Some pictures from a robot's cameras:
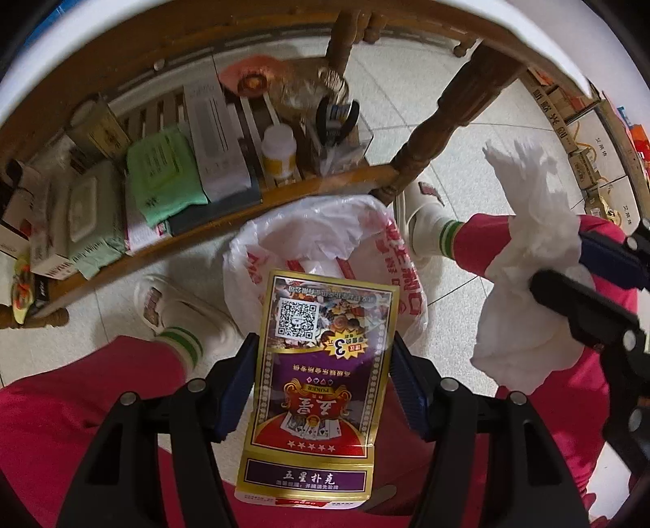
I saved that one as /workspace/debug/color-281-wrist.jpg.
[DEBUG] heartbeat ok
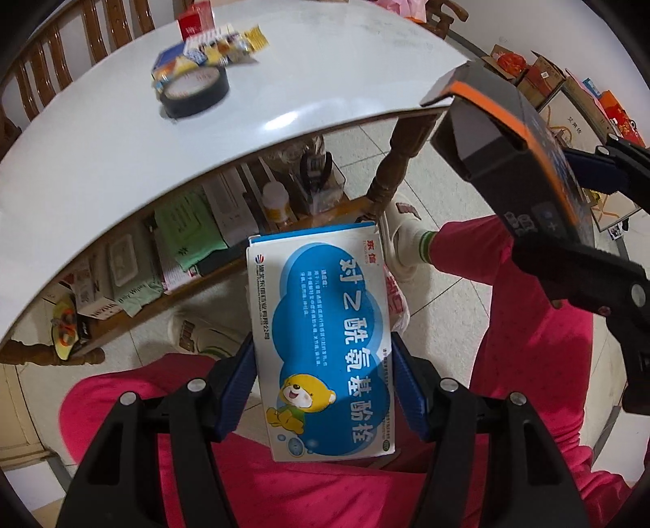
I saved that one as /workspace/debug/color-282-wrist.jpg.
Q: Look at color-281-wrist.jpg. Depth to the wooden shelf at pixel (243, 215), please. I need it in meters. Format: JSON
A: {"answer_m": 0.349}
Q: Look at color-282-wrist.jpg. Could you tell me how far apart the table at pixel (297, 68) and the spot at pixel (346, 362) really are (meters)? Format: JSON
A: {"answer_m": 0.219}
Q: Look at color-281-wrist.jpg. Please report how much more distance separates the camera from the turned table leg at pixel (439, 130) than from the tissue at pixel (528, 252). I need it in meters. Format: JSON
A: {"answer_m": 0.215}
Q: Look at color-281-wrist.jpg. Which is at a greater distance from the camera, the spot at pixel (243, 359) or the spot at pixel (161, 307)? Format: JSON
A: {"answer": "spot at pixel (161, 307)"}
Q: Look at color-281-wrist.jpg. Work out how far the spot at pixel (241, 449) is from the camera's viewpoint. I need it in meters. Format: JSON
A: {"answer_m": 0.454}
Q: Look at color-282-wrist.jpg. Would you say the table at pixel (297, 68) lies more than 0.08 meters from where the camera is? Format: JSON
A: {"answer": true}
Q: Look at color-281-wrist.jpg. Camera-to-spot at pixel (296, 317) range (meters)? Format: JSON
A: {"answer_m": 0.103}
